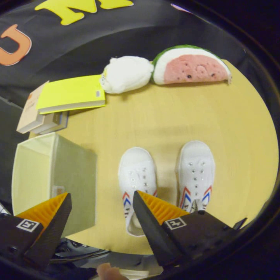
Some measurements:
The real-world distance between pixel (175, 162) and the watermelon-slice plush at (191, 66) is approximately 0.301 meters.
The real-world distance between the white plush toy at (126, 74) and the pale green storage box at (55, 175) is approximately 0.357 meters.
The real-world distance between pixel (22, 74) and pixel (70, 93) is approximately 0.436 meters.
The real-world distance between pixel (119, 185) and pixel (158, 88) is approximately 0.370 meters.
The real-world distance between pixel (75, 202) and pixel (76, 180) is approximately 0.062 meters.
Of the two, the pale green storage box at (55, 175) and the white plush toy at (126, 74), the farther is the white plush toy.
